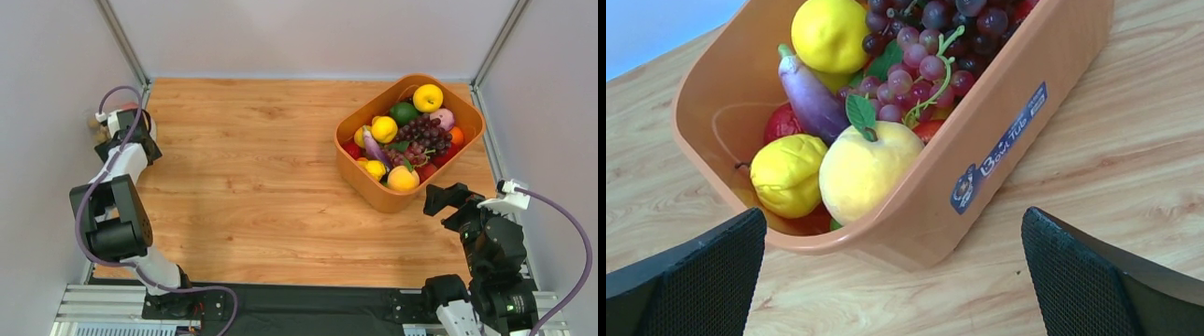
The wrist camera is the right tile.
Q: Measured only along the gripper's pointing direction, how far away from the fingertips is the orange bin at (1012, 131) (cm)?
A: 14.7 cm
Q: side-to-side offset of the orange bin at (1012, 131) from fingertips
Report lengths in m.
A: right: 0.089 m
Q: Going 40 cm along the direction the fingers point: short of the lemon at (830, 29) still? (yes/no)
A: no
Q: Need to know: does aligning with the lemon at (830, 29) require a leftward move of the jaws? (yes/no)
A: yes
